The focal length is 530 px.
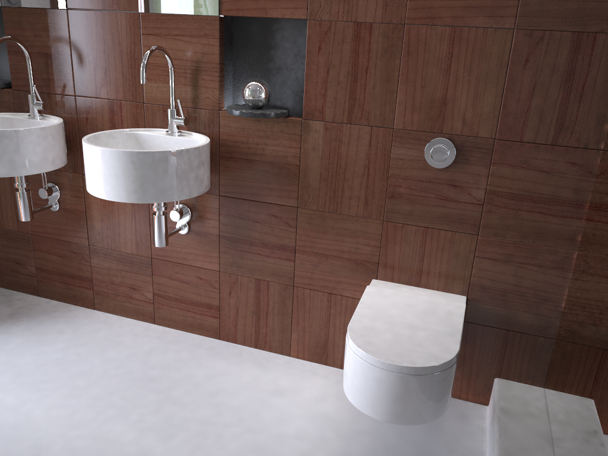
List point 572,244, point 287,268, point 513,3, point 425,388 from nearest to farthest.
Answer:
point 425,388 < point 513,3 < point 572,244 < point 287,268

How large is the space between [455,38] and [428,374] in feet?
3.21

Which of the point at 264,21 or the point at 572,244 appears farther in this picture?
the point at 264,21

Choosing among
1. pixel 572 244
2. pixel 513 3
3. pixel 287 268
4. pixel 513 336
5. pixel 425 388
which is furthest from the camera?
pixel 287 268

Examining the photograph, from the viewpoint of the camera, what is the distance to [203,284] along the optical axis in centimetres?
216

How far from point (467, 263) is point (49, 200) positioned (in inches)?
68.4

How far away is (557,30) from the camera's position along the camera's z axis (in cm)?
148

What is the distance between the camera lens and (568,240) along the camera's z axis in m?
1.64

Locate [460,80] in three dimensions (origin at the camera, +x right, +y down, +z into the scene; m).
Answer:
(0.48, -0.45, 1.60)

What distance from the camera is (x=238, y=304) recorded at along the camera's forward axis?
6.99 feet

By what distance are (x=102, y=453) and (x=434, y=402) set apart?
1.00 metres

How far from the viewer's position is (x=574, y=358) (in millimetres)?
1459

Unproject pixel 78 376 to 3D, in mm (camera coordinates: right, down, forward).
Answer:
(-831, 546, 1942)

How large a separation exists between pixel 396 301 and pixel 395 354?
12.2 inches

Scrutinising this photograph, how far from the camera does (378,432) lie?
68.7 inches

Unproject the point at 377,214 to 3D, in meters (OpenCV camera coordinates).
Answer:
(0.26, -0.05, 1.83)

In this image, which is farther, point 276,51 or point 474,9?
point 276,51

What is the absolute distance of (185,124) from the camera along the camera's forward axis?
6.23 ft

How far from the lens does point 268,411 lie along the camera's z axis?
1.81 meters

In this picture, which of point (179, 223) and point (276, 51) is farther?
point (179, 223)

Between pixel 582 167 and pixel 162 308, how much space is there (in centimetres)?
168

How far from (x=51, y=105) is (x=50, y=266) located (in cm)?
74

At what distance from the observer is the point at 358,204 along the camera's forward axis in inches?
72.3
